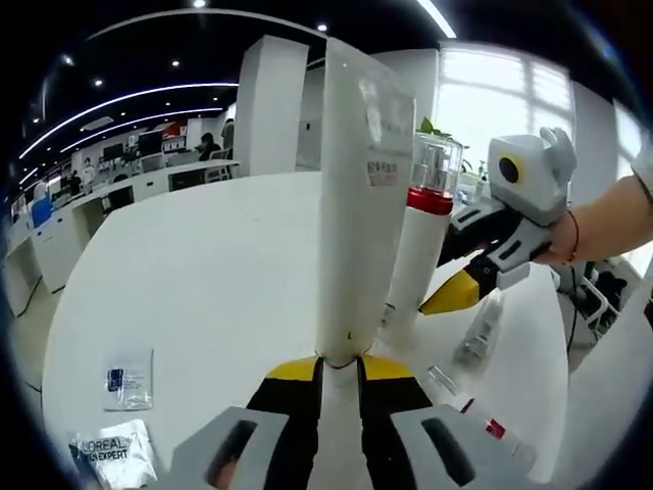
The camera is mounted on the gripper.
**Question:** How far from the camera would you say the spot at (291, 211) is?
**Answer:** 18.2 in

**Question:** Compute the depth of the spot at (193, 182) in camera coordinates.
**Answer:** 89.8 in

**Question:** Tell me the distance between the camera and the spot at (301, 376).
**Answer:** 3.3 in

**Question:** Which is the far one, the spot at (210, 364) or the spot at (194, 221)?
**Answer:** The spot at (194, 221)

